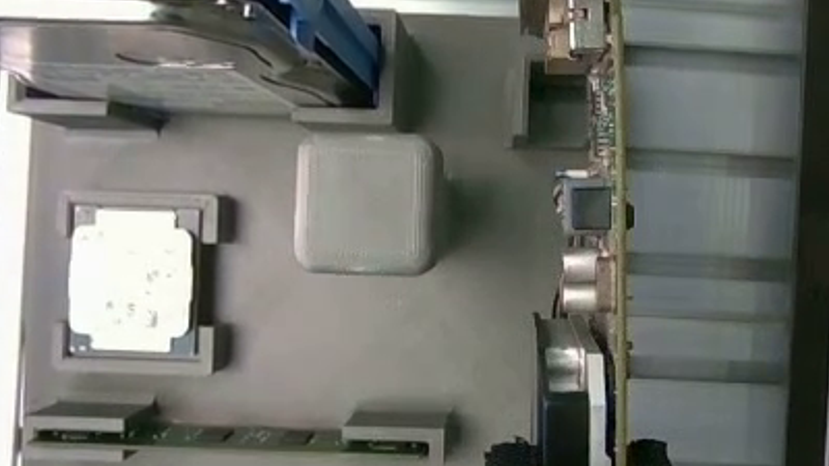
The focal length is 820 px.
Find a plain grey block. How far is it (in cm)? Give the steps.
Pixel: (365, 189)
Endpoints: (297, 201), (438, 206)
Apparent size = sqrt((438 - 297)**2 + (206 - 201)**2) = 141 px
Real size ~ 2.8 cm
Depth = focal length * real size / apparent size = 820 * 2.8 / 141 = 16.3 cm
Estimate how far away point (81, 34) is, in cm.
17.0
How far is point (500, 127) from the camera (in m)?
0.306
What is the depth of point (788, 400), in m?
0.298
